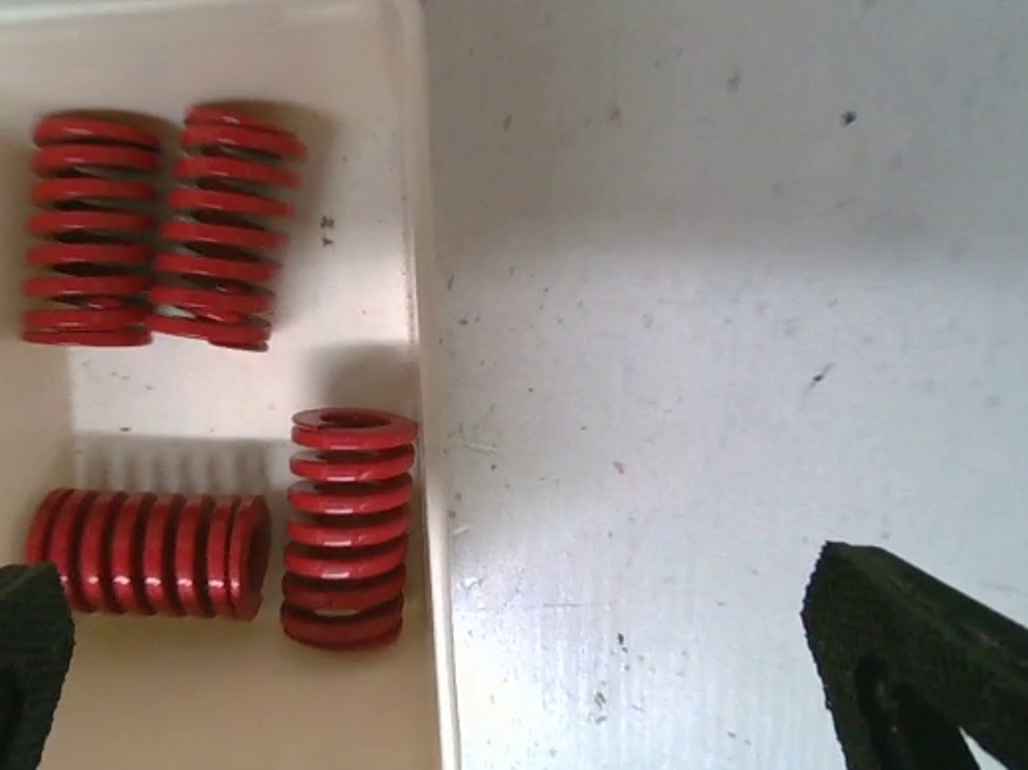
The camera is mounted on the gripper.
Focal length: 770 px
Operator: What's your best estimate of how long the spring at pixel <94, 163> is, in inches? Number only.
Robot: 2.0
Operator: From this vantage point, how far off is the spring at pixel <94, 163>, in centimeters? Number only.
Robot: 17.3
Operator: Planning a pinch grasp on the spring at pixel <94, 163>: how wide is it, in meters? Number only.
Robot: 0.027
